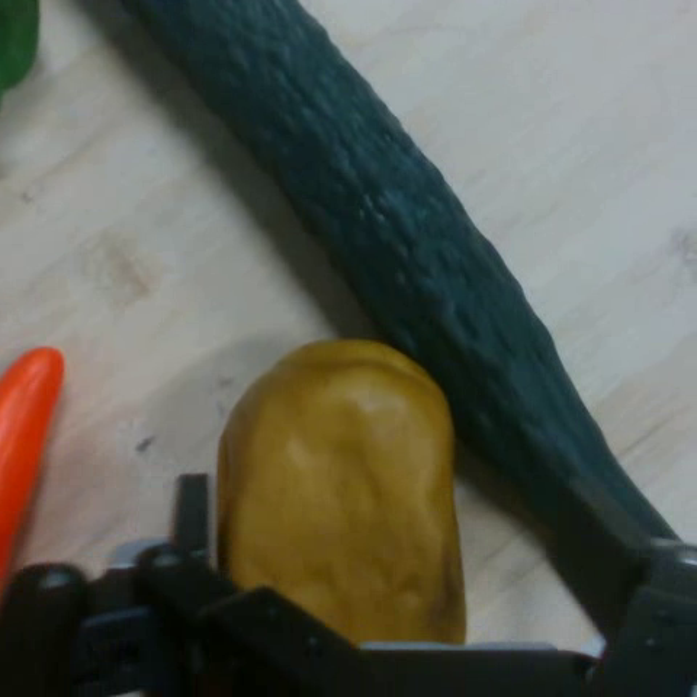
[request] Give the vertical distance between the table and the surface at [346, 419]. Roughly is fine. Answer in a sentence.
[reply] It's 2 in up.
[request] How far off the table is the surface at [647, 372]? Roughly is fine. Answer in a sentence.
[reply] It's 0 in up.
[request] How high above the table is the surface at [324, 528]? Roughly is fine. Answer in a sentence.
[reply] It's 2 in up.
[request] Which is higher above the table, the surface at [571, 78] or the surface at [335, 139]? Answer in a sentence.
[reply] The surface at [335, 139] is higher.
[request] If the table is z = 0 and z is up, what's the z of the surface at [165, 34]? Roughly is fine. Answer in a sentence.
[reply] Its height is 1 in.
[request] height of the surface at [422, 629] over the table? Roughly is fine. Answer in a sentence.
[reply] It's 2 in up.
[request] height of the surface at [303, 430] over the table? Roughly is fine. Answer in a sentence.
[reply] Its height is 2 in.
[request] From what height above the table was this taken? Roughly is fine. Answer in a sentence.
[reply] It's 9 in up.
